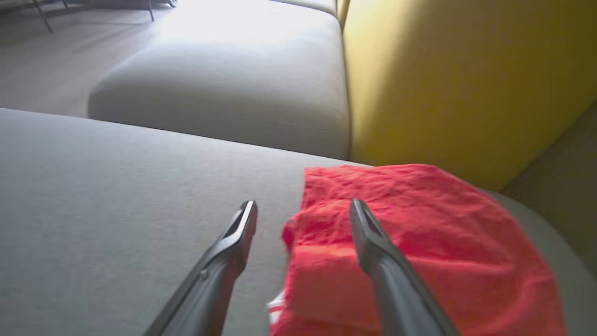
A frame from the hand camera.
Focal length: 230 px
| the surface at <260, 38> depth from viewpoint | 70 cm. |
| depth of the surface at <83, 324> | 15 cm. |
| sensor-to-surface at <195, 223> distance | 22 cm. |
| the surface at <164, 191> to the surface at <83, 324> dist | 13 cm. |
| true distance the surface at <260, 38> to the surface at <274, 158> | 58 cm. |
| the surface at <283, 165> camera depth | 30 cm. |
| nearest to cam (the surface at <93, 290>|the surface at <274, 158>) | The surface at <93, 290>. |
